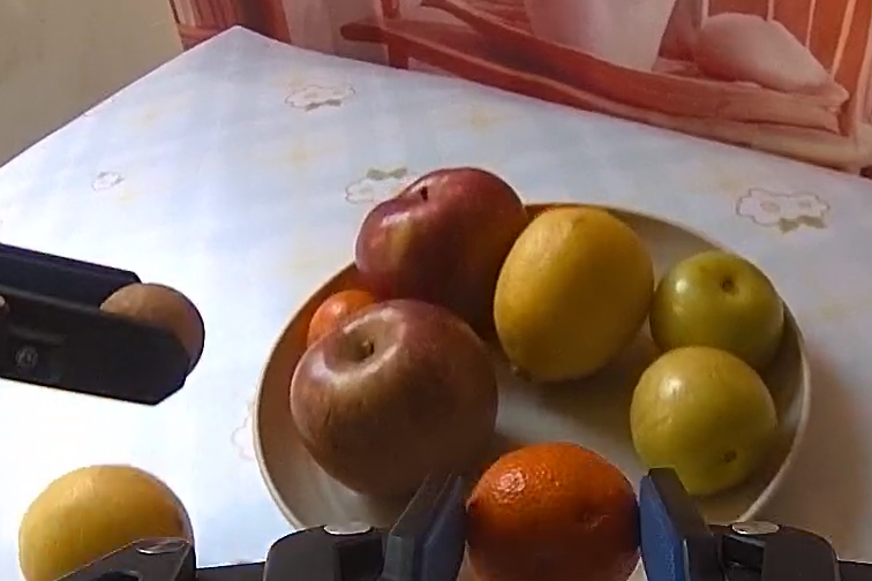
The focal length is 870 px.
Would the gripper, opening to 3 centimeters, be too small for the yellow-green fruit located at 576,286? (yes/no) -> yes
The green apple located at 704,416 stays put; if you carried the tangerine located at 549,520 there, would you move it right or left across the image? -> right
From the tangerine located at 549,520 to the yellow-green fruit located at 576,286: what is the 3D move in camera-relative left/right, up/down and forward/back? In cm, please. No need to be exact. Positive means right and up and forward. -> (1, 4, 16)
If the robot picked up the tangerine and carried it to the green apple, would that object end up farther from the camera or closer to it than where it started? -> farther
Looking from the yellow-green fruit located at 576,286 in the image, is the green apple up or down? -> down
